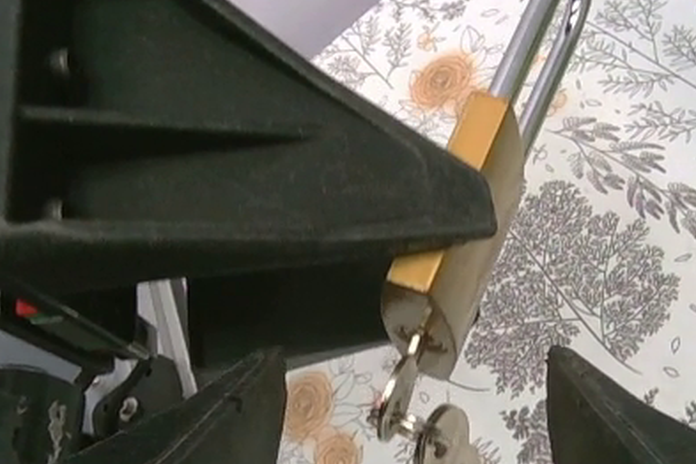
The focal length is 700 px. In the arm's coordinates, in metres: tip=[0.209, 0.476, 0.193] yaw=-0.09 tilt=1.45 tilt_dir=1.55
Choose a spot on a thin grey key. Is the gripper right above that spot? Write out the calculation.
Thin grey key: at (448, 461)
Spot straight below the gripper: (413, 364)
Offset right in the picture ≈ -0.011 m, ignoring height (the point only appears right of the landing spot because of the viewpoint)
Offset up in the picture ≈ -0.009 m
Picture right, in the arm's axes = (cos(yaw), sin(yaw)) = (cos(-0.09), sin(-0.09)) = (0.996, -0.090)
Picture up, in the arm's axes = (-sin(yaw), cos(yaw)) = (0.090, 0.996)
Move = offset right × picture right + offset up × picture up = -0.011 × (0.996, -0.090) + (-0.009) × (0.090, 0.996) = (-0.012, -0.008) m
Target = tip + move = (0.209, 0.476) + (-0.012, -0.008) = (0.197, 0.468) m
Distance to move = √((-0.012)² + (-0.008)²) = 0.014 m
Lined up (within 0.02 m)? 0.014 < 0.02, so yes
